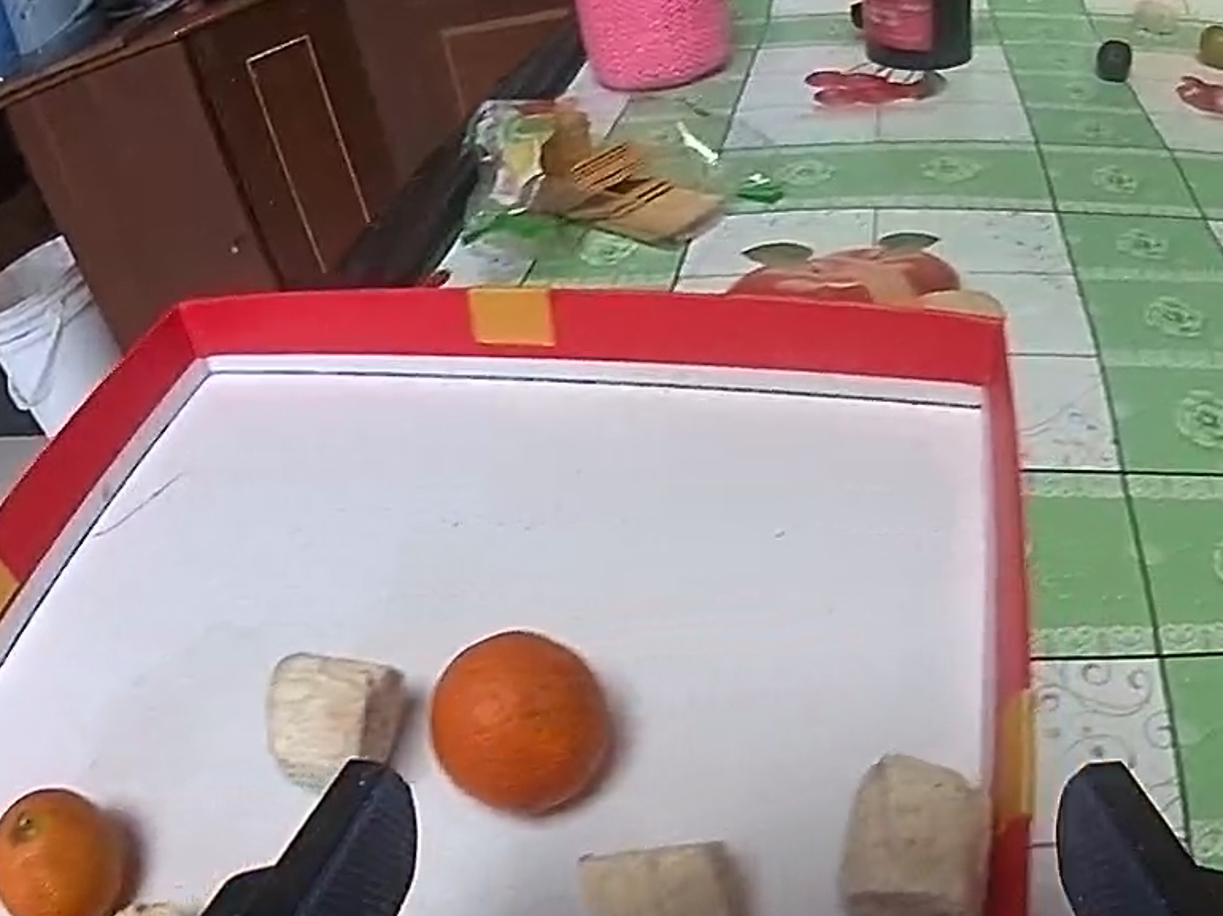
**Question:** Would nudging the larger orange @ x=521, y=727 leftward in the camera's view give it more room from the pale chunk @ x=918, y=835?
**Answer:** yes

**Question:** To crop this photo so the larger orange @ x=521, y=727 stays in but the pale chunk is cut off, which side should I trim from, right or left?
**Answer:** right

